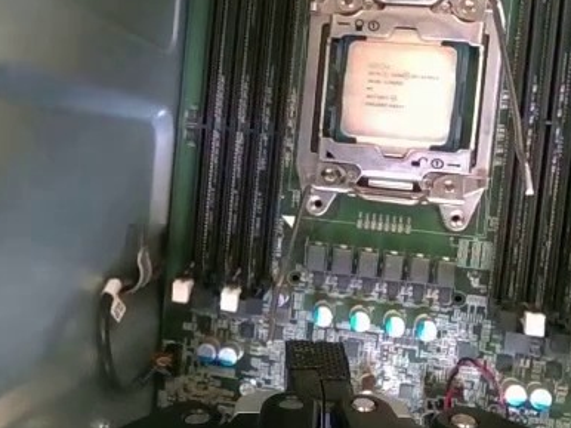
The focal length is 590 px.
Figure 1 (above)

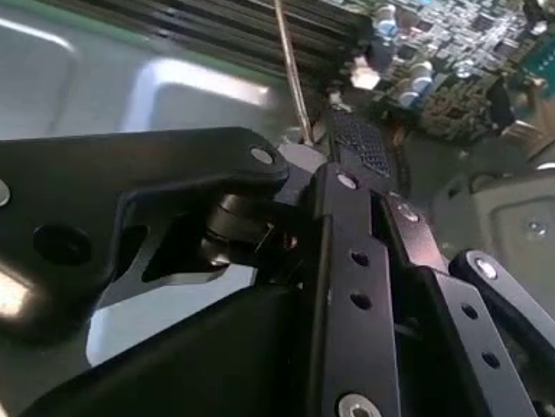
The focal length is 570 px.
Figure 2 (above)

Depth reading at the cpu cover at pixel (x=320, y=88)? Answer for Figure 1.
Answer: ~9.3 in.
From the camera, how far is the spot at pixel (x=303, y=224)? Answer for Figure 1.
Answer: ~9.6 in.
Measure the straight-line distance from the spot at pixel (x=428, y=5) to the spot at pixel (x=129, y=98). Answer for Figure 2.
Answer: ~4.4 in.
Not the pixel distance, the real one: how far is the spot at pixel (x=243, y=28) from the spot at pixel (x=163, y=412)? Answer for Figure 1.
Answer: ~6.6 in.
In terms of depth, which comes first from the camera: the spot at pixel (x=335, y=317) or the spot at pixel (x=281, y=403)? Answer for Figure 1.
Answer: The spot at pixel (x=281, y=403).
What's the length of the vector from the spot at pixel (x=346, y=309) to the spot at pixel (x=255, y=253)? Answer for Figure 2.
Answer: ~1.4 in.
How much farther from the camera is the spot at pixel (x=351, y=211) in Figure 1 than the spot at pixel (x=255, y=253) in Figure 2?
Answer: 5.0 in.
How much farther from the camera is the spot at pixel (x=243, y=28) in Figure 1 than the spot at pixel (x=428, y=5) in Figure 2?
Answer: 1.8 in.
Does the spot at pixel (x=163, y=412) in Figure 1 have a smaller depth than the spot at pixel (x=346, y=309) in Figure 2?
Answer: No.
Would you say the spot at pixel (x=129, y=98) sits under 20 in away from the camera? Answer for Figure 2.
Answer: Yes.
